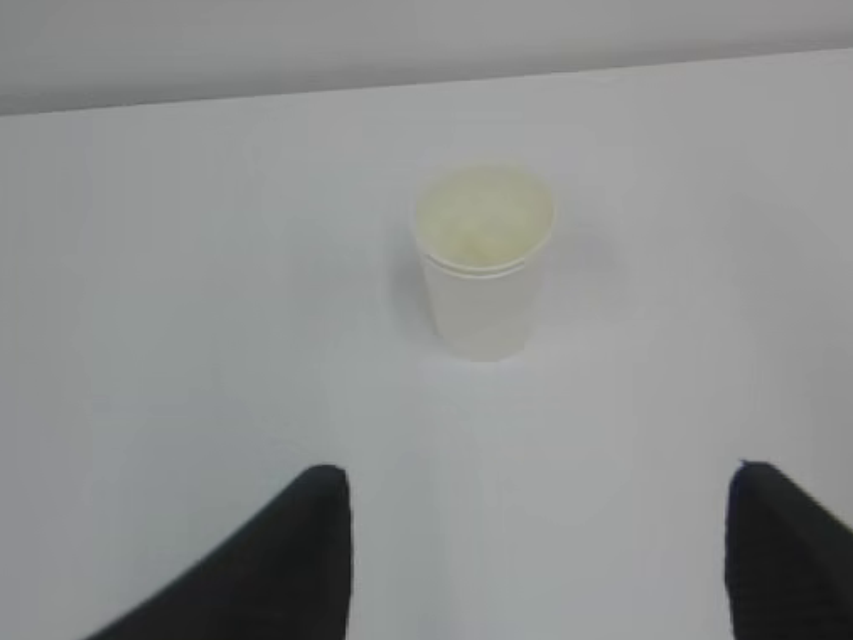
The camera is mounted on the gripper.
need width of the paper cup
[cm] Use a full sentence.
The breadth of the paper cup is about 5.4 cm.
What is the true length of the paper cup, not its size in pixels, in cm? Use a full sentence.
The estimate for the length of the paper cup is 10.1 cm.
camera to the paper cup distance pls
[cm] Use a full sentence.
The camera is separated from the paper cup by 43.2 cm.
